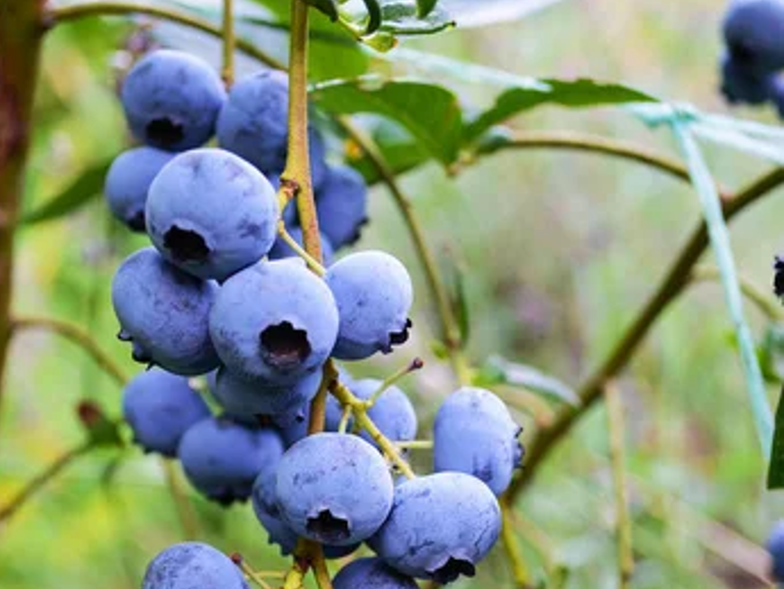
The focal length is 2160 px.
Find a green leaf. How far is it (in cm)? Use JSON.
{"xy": [553, 96], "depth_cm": 32.4}
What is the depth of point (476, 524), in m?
0.252
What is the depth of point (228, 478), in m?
0.299
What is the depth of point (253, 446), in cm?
29.7
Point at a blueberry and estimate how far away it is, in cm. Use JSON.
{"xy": [210, 214], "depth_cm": 25.1}
